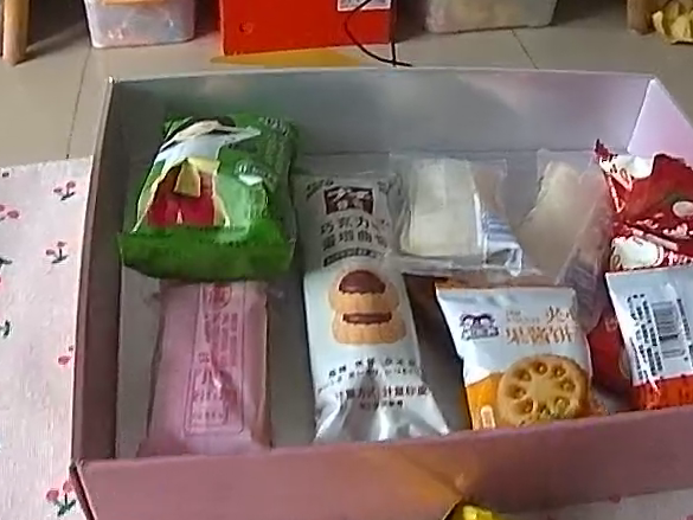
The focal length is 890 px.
[INFO] the green packet at [213, 216] width, estimated: 49 mm
[INFO] the green packet at [213, 216] depth from viewpoint: 271 mm
[INFO] straight-line distance the pink box at [287, 493] to the green packet at [213, 216]: 94 mm
